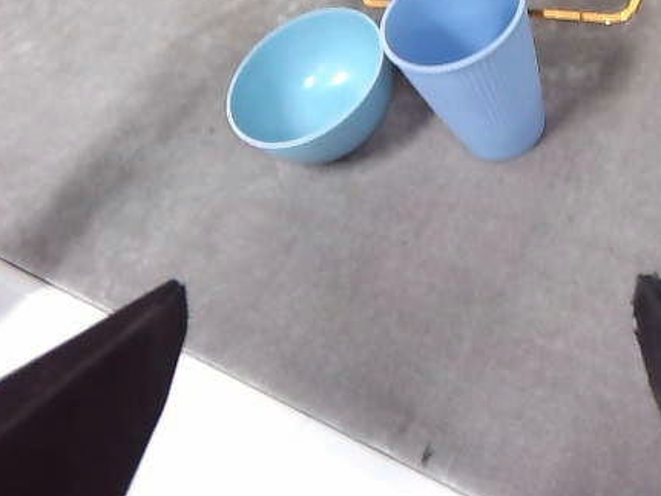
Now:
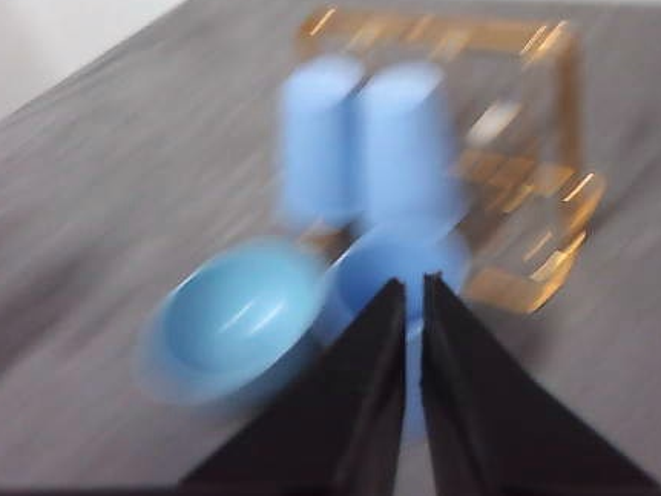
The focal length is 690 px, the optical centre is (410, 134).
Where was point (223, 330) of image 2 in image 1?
[296, 102]
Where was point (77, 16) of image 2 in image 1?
out of view
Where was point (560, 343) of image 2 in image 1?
[636, 63]
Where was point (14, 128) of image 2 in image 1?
out of view
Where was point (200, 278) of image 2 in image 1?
[262, 55]
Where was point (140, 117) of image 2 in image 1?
out of view
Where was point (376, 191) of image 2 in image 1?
out of view
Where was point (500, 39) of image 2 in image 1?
out of view
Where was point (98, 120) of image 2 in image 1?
out of view
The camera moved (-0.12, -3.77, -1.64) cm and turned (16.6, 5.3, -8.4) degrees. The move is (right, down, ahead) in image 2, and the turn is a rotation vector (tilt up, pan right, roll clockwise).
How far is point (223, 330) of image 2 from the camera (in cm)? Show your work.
Match in image 1: (296, 102)
Lens distortion: small
Without the rotation = (296, 102) rotated by (-16.6, -5.3, 8.4) degrees = (216, 284)
Shift in y = 284 - 330 = -46 px
Pixels from centre = 284 - 134 = 150 px
Depth = (focal length · move down - pixels from centre · move ahead) / shift = (690 · (-3.77) - 150 · (-1.64)) / (-46) = (-2601.3 - (-246)) / (-46) = -2355.3 / (-46) = 51.2 cm
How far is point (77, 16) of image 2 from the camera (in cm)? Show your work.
Match in image 1: out of view, so can't triangulate
Depth by eye ≈ 150.5 cm
